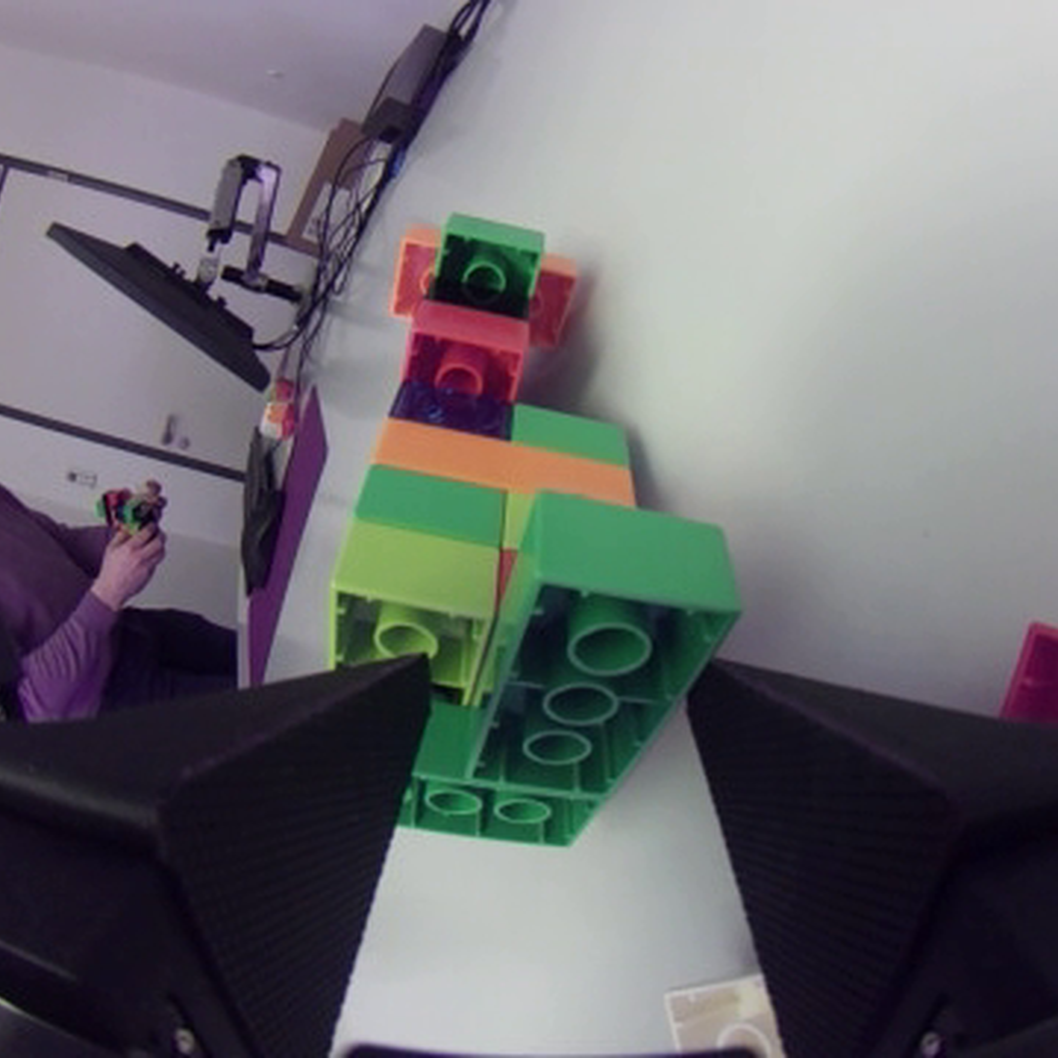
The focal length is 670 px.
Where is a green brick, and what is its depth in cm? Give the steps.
Position in the image: (556, 430)
Endpoints: (512, 421), (626, 447)
Span in the image = sqrt((626 - 512)^2 + (447 - 421)^2) = 117 px
True span: about 3.0 cm
Depth = focal length * true span / span in the image = 670 * 3.0 / 117 = 17.2 cm
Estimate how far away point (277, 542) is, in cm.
75.6
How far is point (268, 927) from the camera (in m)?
0.063
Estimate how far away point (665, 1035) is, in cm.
12.0
